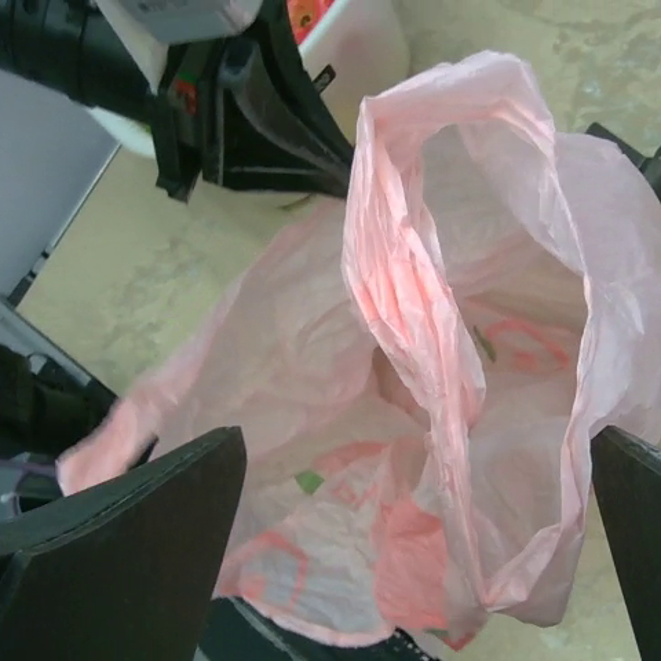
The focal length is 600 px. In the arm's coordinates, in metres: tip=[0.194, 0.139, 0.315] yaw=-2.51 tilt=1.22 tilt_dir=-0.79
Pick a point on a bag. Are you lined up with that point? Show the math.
Bag: pixel (437, 336)
Where the gripper would land if it went straight down: (585, 527)
Gap right in the image ≈ 0.011 m (measured in the arm's xy plane; from this camera angle, the point appears left of the landing spot)
Gap up in the image ≈ 0.023 m
Image right, in the arm's axes = (cos(yaw), sin(yaw)) = (cos(-2.51), sin(-2.51)) = (-0.807, -0.590)
Image up, in the arm's axes = (-sin(yaw), cos(yaw)) = (0.590, -0.807)
Move = gap right · image right + gap up · image up = 0.011 · (-0.807, -0.590) + 0.023 · (0.590, -0.807) = (0.005, -0.025) m
New position = tip + move = (0.194, 0.139) + (0.005, -0.025) = (0.199, 0.114) m
Length of the move = √(0.005² + (-0.025)²) = 0.025 m
Lined up (within 0.02 m)? 0.025 ≥ 0.02, so no
